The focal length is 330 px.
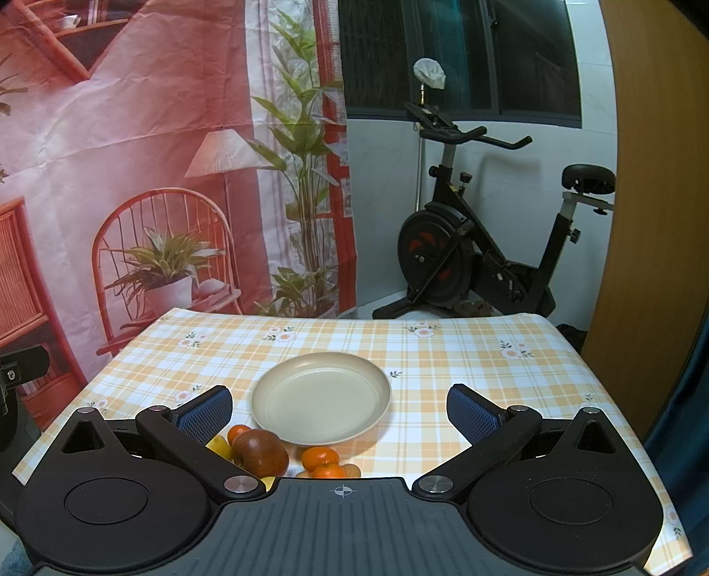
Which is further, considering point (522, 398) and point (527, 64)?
point (527, 64)

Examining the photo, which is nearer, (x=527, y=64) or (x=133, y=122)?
(x=133, y=122)

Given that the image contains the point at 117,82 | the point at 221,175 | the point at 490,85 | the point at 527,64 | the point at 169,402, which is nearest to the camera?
the point at 169,402

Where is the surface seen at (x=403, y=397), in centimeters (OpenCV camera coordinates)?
(9.3, 12.7, 46.4)

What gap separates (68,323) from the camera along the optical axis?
61.1 cm

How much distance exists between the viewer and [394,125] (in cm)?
154.4

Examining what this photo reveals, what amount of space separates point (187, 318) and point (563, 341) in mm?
841

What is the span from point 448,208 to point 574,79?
90.5 cm

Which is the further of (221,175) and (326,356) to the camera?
(221,175)

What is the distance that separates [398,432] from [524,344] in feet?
1.04

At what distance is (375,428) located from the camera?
415 mm

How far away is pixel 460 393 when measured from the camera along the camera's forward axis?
117 mm

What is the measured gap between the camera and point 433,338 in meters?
0.60

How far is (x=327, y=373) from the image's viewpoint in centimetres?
51.9

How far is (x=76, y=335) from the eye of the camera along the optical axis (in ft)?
2.08

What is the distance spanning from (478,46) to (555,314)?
1.49 metres

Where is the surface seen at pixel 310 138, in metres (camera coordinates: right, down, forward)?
(-0.096, -0.562, 0.980)

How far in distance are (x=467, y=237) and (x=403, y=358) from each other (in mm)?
975

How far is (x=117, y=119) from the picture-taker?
555mm

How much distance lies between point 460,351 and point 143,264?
0.76m

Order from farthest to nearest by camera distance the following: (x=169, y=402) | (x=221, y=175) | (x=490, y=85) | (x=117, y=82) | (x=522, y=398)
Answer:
(x=490, y=85), (x=221, y=175), (x=117, y=82), (x=169, y=402), (x=522, y=398)

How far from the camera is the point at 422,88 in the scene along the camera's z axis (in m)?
1.53

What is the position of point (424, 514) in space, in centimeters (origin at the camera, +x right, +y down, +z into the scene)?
(1.5, 3.7, 5.0)
